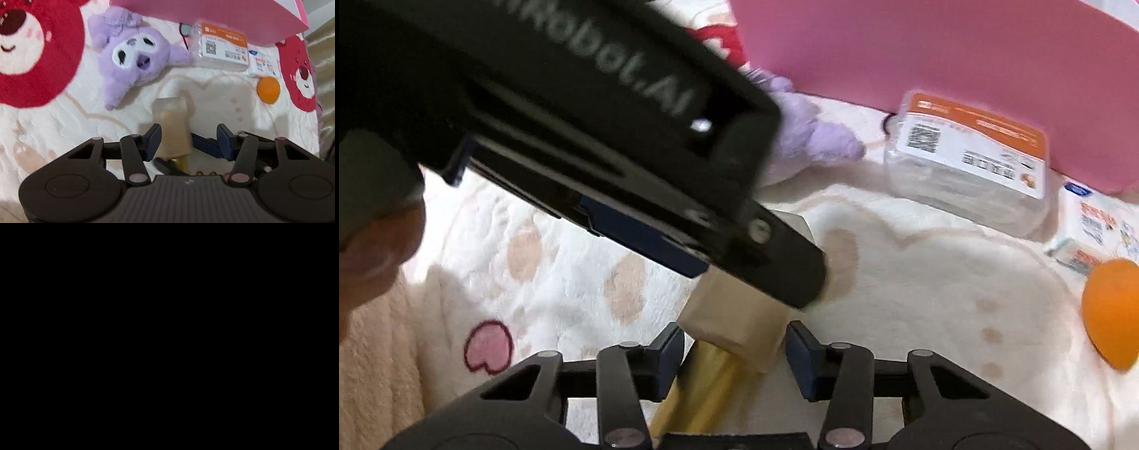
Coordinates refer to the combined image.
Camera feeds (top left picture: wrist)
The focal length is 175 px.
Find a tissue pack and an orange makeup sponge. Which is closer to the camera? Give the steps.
Tissue pack: pixel (221, 48), depth ≈ 21.6 cm
Orange makeup sponge: pixel (267, 89), depth ≈ 25.3 cm
Depths: 21.6 < 25.3
Closer to the camera: tissue pack
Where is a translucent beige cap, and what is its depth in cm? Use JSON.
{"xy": [173, 127], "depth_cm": 15.9}
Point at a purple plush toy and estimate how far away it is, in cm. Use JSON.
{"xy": [135, 55], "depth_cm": 15.5}
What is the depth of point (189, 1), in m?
0.176
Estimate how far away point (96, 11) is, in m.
0.172
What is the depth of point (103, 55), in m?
0.148
